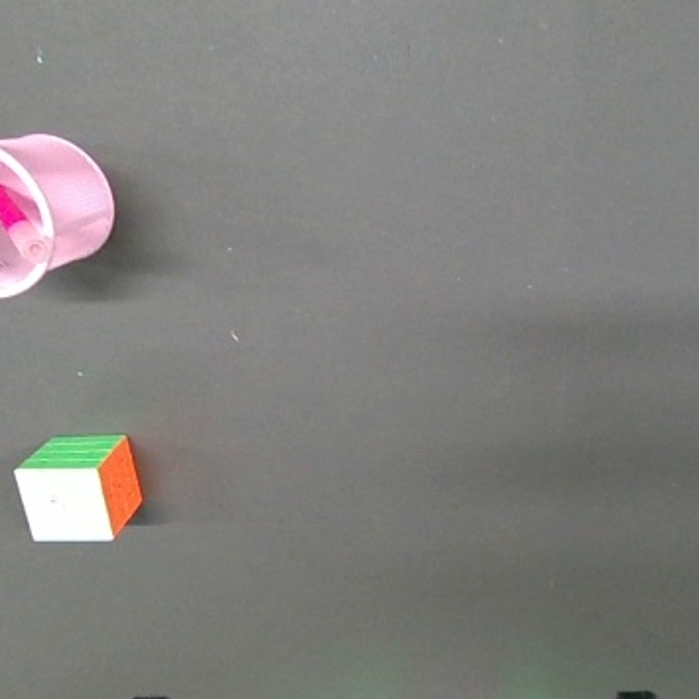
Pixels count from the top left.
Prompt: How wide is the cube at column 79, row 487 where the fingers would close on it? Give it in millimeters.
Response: 86 mm

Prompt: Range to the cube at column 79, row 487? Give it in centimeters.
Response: 54.3 cm

